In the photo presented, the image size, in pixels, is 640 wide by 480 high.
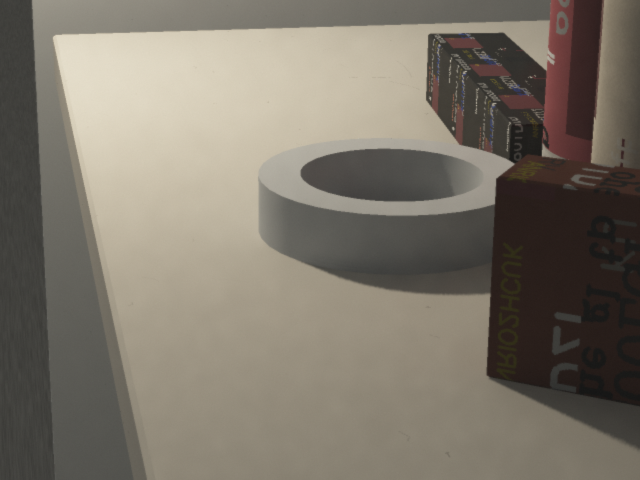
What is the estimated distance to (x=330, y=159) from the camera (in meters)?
0.681

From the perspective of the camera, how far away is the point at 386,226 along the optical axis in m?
0.603

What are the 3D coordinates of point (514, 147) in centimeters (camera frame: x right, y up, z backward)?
(8.3, 4.0, -68.0)

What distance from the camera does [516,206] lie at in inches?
19.54

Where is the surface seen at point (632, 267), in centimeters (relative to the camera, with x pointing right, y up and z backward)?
(9.6, -0.8, -48.6)

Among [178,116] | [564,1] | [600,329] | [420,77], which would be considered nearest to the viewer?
[600,329]

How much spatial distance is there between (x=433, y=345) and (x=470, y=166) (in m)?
0.145

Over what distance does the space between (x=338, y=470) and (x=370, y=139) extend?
0.272m

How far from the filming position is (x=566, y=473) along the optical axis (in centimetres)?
45.6

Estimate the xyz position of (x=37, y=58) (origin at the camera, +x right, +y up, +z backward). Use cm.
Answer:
(-19.8, 12.7, -110.8)

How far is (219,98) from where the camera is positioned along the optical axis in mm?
870

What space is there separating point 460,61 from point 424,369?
0.985 feet

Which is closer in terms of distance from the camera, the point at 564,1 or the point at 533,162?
the point at 533,162

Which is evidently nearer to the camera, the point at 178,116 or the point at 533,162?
the point at 533,162

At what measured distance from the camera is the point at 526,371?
51.2cm

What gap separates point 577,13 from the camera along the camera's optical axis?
0.600 m

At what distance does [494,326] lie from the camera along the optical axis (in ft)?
1.680

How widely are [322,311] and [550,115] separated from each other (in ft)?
0.425

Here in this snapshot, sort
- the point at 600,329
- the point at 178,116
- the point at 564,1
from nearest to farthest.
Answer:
the point at 600,329
the point at 564,1
the point at 178,116

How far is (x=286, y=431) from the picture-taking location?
479 millimetres

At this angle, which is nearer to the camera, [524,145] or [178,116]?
[524,145]

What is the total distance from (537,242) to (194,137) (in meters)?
0.328

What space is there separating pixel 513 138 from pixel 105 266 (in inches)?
7.30
